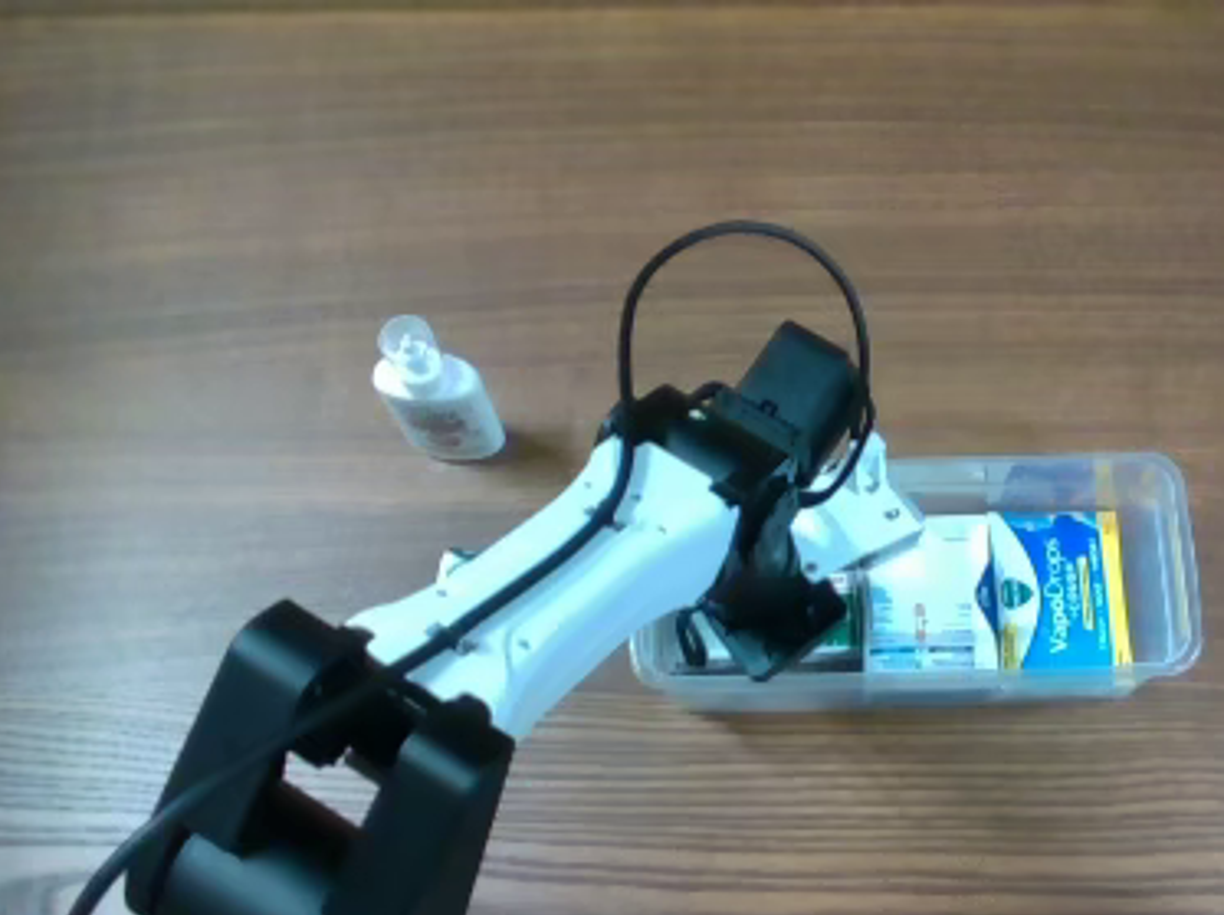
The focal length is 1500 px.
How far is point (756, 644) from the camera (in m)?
0.789
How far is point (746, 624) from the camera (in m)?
0.788
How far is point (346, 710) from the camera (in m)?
0.489
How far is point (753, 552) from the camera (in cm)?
64.2
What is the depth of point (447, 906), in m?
0.482
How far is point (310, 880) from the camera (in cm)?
47.3
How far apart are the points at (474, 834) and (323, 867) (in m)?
0.053
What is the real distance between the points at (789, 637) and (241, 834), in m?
0.367
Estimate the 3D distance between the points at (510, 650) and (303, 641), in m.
0.066
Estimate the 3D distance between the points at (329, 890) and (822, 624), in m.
0.361
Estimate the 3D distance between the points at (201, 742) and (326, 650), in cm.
4.8
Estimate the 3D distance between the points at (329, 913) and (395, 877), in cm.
2.6
